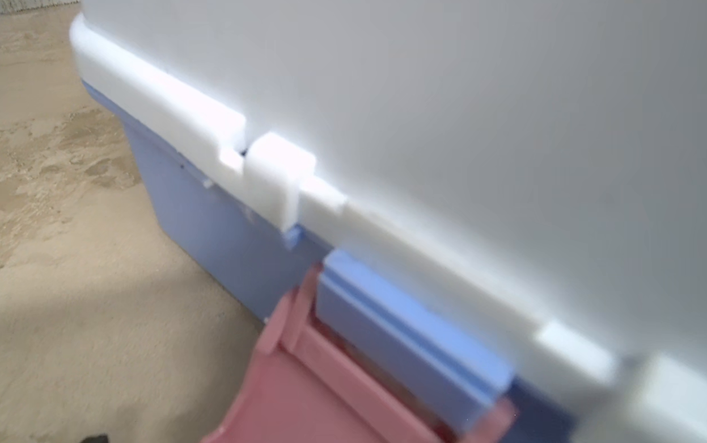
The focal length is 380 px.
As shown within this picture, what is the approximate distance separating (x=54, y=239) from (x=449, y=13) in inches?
7.04

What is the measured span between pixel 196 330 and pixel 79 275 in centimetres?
5.9

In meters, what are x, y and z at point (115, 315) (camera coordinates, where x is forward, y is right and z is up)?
(0.128, -0.091, -0.034)

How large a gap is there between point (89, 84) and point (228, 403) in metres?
0.10

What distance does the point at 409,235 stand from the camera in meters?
0.06

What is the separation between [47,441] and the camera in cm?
9.7

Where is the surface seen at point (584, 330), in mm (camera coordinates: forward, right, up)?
(56, 28, -13)

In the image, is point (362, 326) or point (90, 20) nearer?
point (362, 326)

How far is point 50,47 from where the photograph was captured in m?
0.27

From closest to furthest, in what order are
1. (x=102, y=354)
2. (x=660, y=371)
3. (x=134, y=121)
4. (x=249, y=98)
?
(x=660, y=371)
(x=249, y=98)
(x=134, y=121)
(x=102, y=354)

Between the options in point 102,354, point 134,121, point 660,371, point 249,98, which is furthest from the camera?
point 102,354

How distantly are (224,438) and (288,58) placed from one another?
0.265ft

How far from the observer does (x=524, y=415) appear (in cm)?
6.5

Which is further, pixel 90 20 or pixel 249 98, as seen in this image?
pixel 90 20

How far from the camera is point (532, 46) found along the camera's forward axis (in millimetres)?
45

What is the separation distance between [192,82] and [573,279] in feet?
0.25

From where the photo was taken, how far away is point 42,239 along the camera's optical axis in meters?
0.15

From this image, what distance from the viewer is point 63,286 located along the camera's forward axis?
0.13 m

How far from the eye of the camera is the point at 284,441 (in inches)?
3.17

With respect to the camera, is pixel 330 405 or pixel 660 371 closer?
pixel 660 371

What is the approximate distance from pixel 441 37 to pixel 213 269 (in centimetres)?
11.6

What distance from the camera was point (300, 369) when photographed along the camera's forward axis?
0.262ft

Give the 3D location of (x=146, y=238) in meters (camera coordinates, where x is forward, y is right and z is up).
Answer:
(0.156, -0.093, -0.007)
